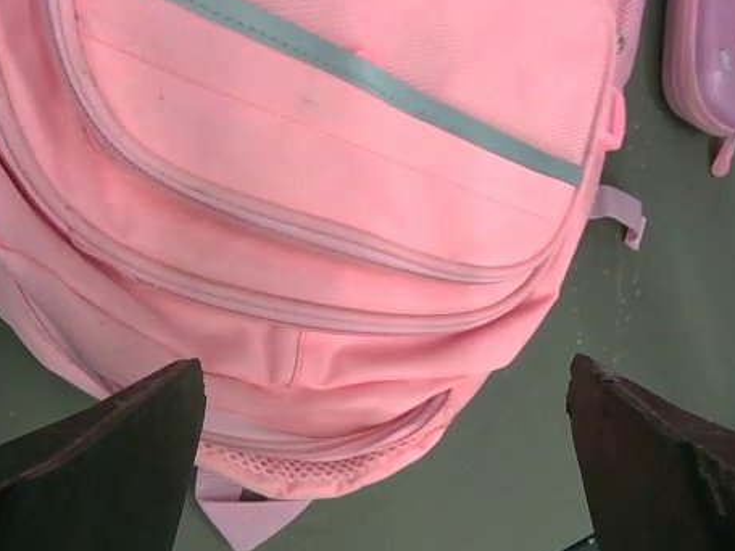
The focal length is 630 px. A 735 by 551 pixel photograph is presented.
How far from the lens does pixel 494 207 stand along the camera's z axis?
0.257m

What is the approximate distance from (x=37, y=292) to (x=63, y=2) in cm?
8.0

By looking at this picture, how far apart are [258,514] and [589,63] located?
0.836 ft

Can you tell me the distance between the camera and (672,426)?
0.320 feet

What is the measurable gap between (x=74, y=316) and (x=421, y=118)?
13.6 cm

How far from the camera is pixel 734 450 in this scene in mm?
87

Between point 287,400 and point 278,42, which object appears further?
point 287,400

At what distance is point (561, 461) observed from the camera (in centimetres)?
41.1

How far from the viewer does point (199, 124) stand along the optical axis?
0.189 m

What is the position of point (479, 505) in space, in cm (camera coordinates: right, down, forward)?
(6.7, 13.8, 37.2)

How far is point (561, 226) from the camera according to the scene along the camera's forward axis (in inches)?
11.05

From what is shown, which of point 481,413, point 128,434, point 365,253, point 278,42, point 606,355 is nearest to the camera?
point 128,434

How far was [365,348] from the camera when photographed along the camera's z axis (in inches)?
10.47

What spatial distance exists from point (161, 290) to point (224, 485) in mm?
116

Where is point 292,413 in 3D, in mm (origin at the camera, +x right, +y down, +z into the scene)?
(-29, 54, 247)

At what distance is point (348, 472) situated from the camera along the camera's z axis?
257 mm

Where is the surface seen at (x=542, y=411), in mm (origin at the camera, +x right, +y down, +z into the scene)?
(113, 88, 403)

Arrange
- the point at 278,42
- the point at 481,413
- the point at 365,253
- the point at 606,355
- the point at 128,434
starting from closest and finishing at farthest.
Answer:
1. the point at 128,434
2. the point at 278,42
3. the point at 365,253
4. the point at 481,413
5. the point at 606,355

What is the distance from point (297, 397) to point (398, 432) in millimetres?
48

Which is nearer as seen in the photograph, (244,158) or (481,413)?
(244,158)

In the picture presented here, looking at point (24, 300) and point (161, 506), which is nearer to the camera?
point (161, 506)

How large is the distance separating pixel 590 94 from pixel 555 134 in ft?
0.094

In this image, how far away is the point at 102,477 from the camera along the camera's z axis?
0.097m
